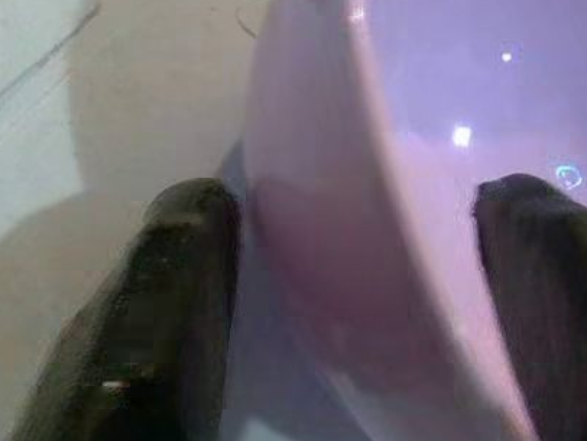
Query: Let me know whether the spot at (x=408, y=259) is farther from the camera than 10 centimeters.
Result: No.
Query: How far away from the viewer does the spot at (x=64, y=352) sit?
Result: 6.4 centimeters.
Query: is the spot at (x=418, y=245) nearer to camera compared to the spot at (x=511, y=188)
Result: Yes.
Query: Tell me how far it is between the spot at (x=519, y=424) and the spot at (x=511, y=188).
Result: 3.7 centimeters.
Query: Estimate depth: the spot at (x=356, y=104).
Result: 7.0 centimeters.
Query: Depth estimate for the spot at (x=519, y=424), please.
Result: 7.9 centimeters.
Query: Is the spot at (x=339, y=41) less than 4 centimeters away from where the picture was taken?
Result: No.
